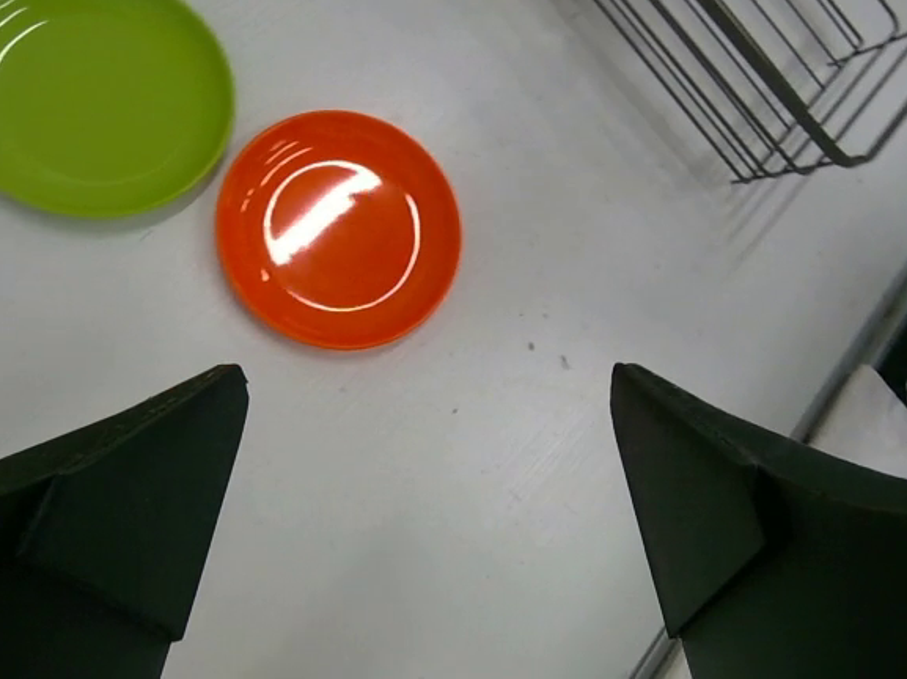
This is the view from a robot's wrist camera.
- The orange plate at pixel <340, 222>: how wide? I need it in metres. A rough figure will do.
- Approximately 0.15 meters.
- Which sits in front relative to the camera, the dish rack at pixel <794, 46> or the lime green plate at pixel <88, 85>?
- The lime green plate.
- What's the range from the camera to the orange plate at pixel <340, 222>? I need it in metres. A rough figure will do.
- Approximately 0.39 meters.
